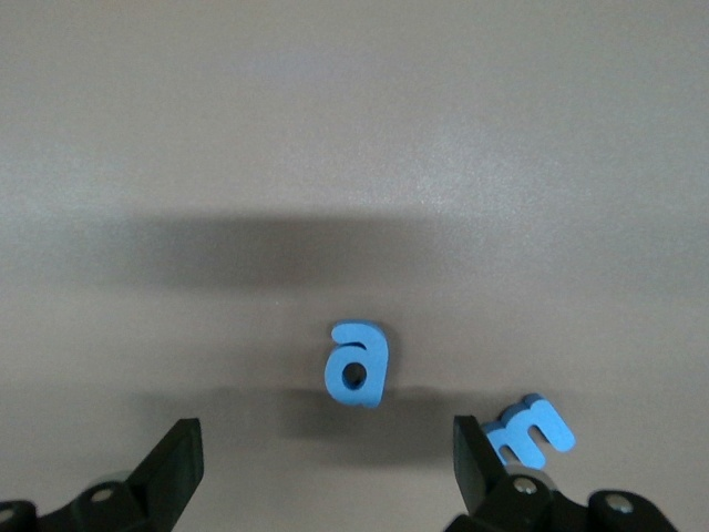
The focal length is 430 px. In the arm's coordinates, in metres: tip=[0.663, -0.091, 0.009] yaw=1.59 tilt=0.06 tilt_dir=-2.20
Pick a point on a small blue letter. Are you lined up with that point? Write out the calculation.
Small blue letter: at (360, 351)
Spot straight below the gripper: (331, 410)
Gap right in the picture: about 0.012 m
Gap up in the picture: about 0.027 m
Picture right, in the arm's axes = (cos(yaw), sin(yaw)) = (cos(1.59), sin(1.59)) = (-0.019, 1.000)
Picture up, in the arm's axes = (-sin(yaw), cos(yaw)) = (-1.000, -0.019)
Move = gap right * picture right + gap up * picture up = 0.012 * (-0.019, 1.000) + 0.027 * (-1.000, -0.019) = (-0.027, 0.011) m
Goal = tip + move = (0.663, -0.091) + (-0.027, 0.011) = (0.636, -0.080) m
Distance to move = sqrt((-0.027)^2 + 0.011^2) = 0.029 m
Lined up (within 0.02 m)? 0.029 >= 0.02, so no
